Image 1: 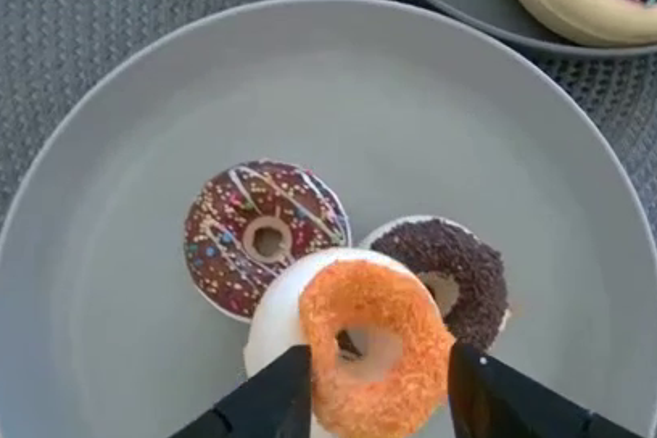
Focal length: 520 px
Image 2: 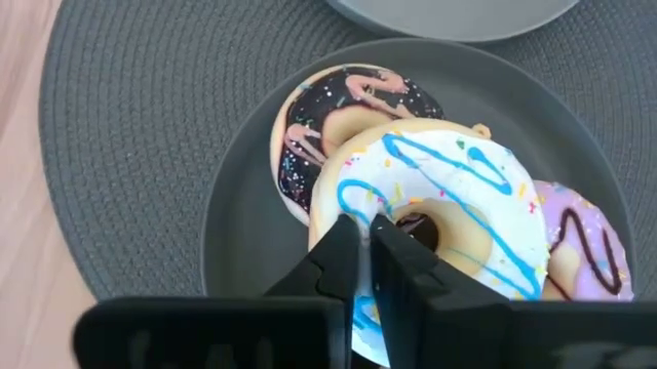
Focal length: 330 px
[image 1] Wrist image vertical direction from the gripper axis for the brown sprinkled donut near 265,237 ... Up
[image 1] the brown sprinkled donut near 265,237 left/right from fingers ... Left: 0.025 m
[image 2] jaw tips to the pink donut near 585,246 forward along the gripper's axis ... 0.026 m
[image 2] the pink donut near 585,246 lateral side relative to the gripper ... Right
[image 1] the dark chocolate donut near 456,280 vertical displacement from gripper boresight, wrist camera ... Up: 0.003 m
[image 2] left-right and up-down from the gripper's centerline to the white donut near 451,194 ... Right: 0.029 m, up: 0.015 m
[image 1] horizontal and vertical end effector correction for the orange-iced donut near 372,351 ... Right: 0.002 m, up: 0.000 m
